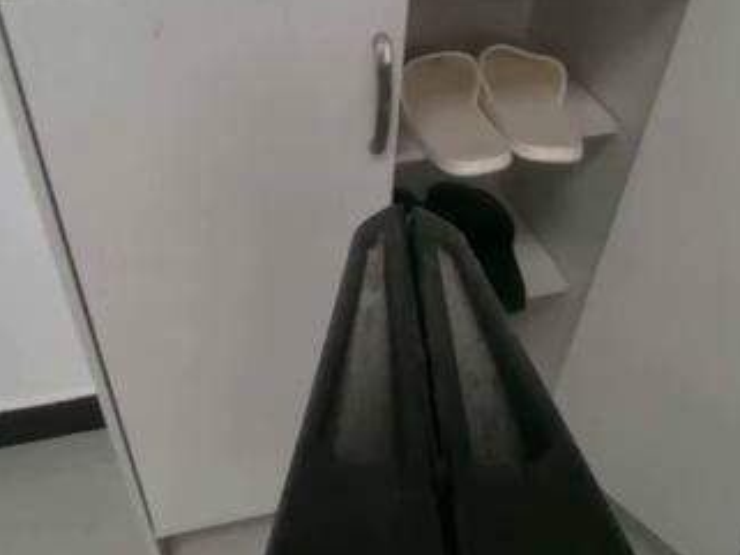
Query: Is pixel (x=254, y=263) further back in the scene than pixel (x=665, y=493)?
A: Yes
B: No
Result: B
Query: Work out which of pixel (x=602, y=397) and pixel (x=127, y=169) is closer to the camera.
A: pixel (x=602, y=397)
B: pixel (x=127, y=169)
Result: B
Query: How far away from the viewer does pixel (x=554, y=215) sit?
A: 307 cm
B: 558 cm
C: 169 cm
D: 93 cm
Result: D
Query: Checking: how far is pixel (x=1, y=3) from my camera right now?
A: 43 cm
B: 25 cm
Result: A
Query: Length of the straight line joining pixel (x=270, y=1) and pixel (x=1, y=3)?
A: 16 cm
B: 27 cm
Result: A
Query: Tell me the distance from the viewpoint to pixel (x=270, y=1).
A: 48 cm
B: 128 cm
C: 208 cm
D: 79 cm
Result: A
